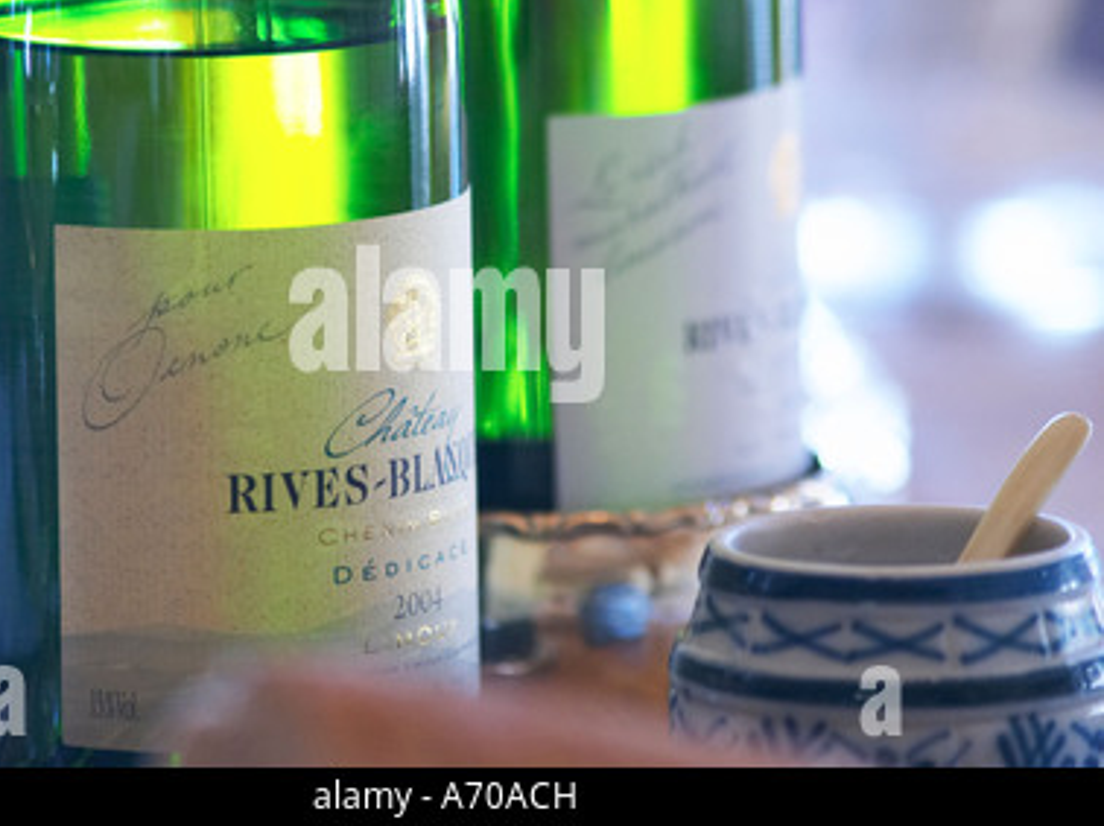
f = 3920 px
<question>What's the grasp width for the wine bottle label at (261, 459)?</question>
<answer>9.3 cm wide.</answer>
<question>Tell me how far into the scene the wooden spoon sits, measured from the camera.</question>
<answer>Its depth is about 61.2 cm.</answer>
